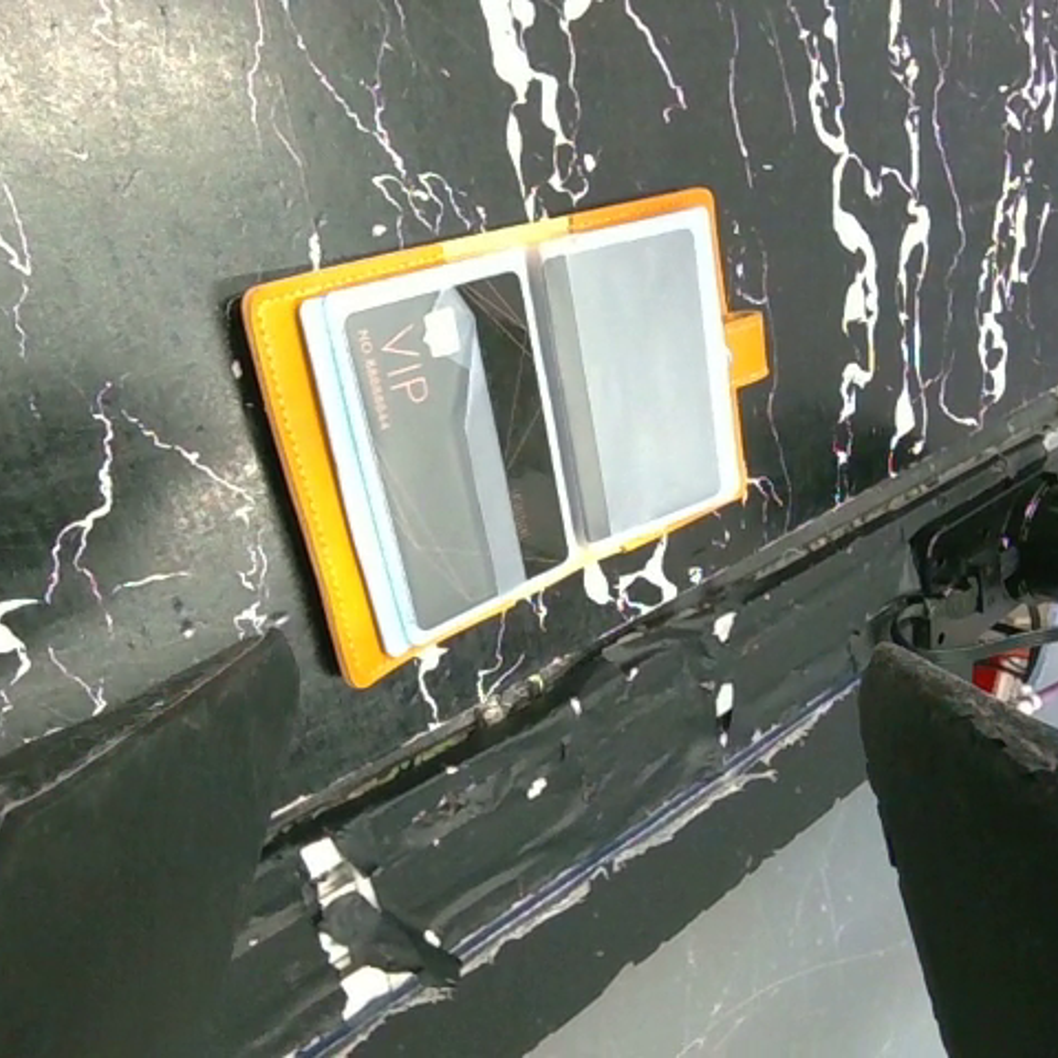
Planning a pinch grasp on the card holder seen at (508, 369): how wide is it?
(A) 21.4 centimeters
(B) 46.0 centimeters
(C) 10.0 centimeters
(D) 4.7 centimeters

C

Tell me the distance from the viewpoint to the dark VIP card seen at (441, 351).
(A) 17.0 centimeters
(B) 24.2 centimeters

B

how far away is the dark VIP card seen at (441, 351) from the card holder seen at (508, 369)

2.1 centimeters

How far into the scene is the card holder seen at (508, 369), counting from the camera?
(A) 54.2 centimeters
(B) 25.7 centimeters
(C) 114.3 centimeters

B

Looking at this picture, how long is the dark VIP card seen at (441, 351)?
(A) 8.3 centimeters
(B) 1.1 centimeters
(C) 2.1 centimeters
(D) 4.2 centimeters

A

